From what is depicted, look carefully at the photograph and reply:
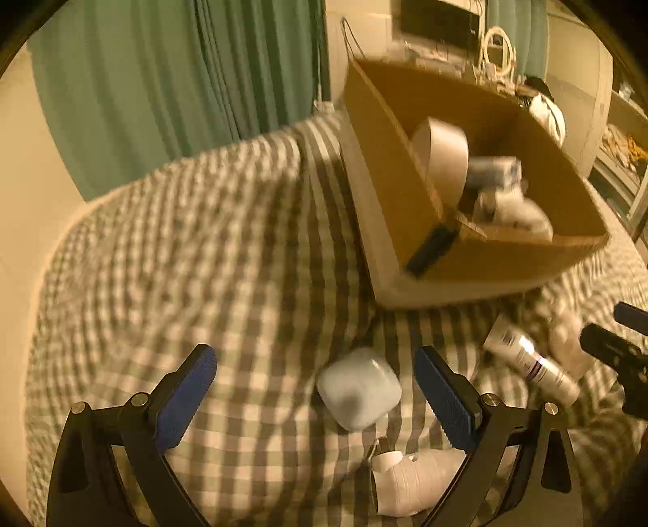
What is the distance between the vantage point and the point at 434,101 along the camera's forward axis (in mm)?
167

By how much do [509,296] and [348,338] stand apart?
0.484 ft

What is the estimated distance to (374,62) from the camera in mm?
141

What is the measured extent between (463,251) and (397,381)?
0.093 metres

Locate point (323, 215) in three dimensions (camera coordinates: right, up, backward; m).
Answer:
(0.002, 0.046, -0.198)

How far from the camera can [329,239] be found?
0.604ft

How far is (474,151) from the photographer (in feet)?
0.708

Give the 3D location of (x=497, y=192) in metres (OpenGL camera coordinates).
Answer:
(0.138, 0.062, -0.152)

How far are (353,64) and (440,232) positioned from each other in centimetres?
15.3

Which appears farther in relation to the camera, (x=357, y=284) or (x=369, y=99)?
(x=357, y=284)

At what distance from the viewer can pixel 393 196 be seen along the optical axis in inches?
4.12

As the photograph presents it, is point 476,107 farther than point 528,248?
Yes

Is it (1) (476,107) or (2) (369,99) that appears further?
(1) (476,107)

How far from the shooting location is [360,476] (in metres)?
0.109

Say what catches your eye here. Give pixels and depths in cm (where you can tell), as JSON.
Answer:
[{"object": "white rounded case", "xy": [359, 393], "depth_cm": 12.7}, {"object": "white bottle", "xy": [417, 483]}]

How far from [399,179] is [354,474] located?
0.519 ft

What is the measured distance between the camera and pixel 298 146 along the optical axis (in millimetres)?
269

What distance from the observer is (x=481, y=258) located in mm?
84
